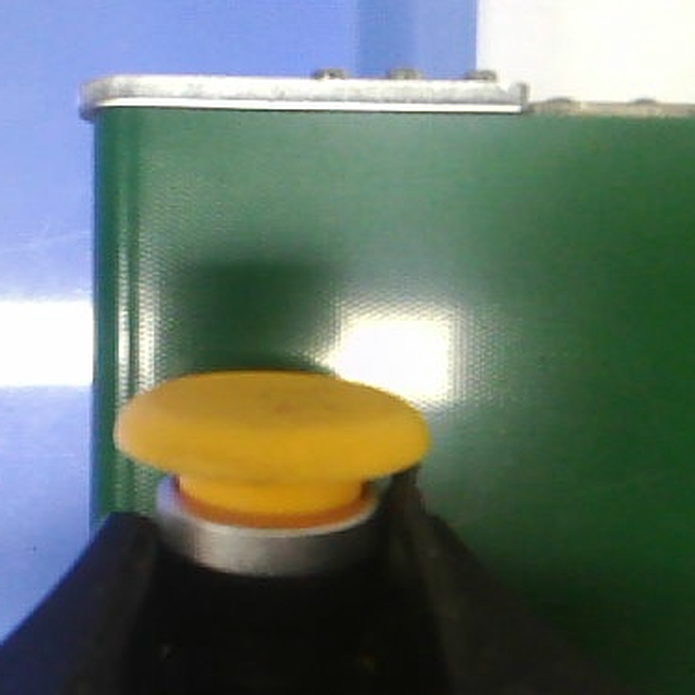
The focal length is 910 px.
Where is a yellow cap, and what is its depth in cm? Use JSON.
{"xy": [264, 447], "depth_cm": 11.2}
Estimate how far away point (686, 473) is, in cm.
16.1
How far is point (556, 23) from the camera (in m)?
0.227
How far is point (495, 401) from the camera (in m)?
0.160
